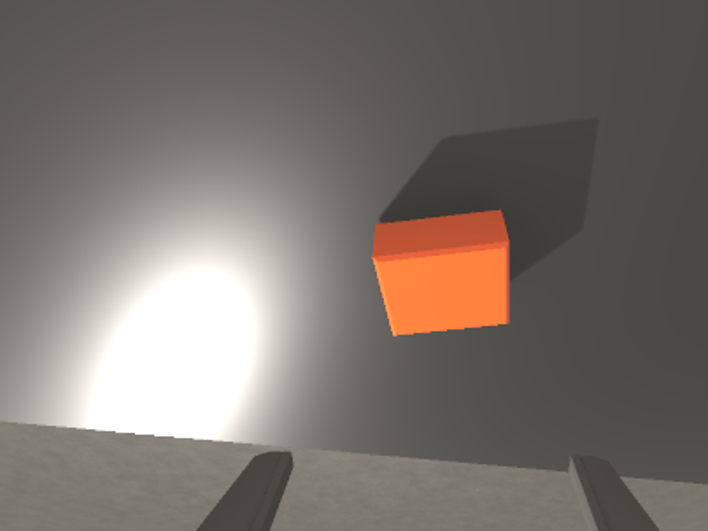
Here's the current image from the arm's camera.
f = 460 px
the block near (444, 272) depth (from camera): 6.4 inches
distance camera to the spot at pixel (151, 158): 6.8 inches
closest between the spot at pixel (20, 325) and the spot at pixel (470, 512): The spot at pixel (20, 325)
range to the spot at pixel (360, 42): 5.5 inches
